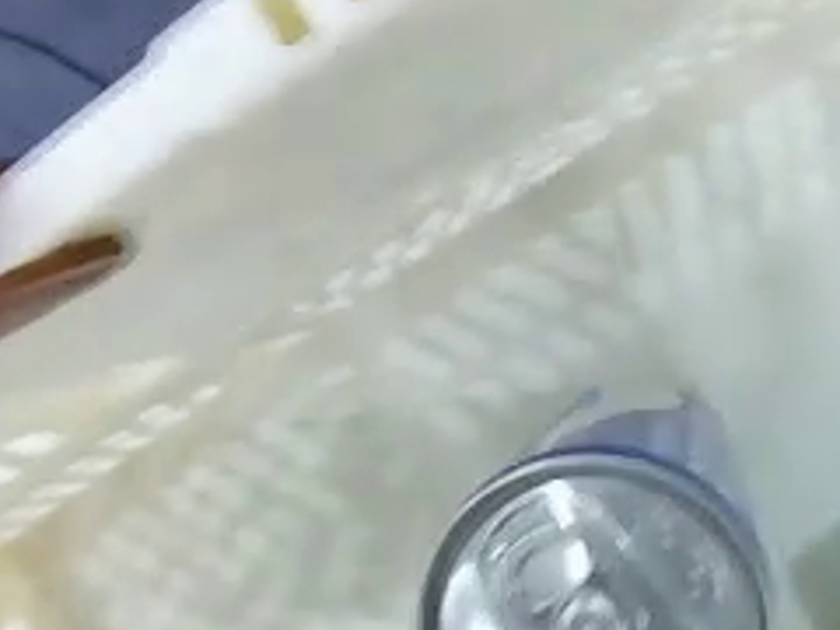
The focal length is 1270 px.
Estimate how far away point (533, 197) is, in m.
0.294
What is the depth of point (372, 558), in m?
0.316
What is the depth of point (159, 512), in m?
0.322
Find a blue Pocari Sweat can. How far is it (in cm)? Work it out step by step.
Location: (593, 603)
Opposite edges: (421, 598), (768, 598)
Size in the image = 768 - 421 = 347 px
Real size ≈ 4.9 cm
Distance from the camera = focal length * real size / size in the image = 1270 * 4.9 / 347 = 17.9 cm
